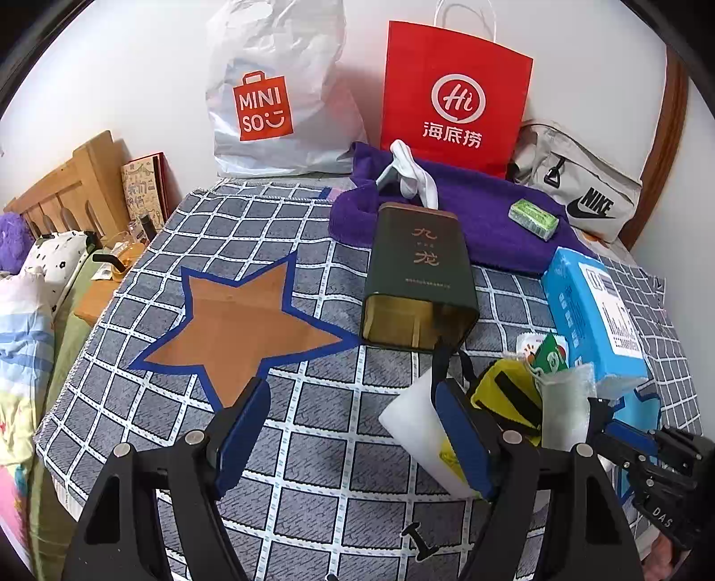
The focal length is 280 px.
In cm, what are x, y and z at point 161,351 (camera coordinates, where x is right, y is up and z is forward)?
(-16.6, -3.6, 19.4)

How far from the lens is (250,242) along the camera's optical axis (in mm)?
293

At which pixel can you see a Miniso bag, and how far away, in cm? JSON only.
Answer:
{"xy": [277, 98], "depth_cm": 26.8}

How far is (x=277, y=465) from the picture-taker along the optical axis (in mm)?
155

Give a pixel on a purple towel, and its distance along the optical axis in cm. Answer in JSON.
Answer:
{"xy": [469, 215], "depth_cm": 35.0}

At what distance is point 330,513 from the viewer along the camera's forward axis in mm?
137

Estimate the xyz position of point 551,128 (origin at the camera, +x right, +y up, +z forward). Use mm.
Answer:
(345, 317, 301)

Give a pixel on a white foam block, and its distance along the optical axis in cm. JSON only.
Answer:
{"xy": [411, 429], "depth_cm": 14.7}

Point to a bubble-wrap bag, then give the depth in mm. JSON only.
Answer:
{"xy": [565, 407], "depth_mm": 124}

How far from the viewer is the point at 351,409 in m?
0.183

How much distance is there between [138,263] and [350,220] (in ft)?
0.842

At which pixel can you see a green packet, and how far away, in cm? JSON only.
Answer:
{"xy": [534, 219], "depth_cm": 32.7}

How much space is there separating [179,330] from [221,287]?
0.196 ft

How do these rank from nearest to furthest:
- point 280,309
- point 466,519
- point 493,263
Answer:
1. point 466,519
2. point 280,309
3. point 493,263

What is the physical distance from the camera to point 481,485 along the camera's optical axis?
64mm

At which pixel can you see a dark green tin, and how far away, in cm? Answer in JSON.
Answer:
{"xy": [420, 277], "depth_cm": 18.0}

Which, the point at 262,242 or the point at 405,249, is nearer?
the point at 405,249

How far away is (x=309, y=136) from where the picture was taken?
0.323 m

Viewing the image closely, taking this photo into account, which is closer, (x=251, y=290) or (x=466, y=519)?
(x=466, y=519)

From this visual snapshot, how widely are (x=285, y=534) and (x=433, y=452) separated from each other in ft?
0.350

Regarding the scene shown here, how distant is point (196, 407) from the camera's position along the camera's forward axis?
0.173 meters

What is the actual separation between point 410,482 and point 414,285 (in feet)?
0.426

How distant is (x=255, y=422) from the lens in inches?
3.63
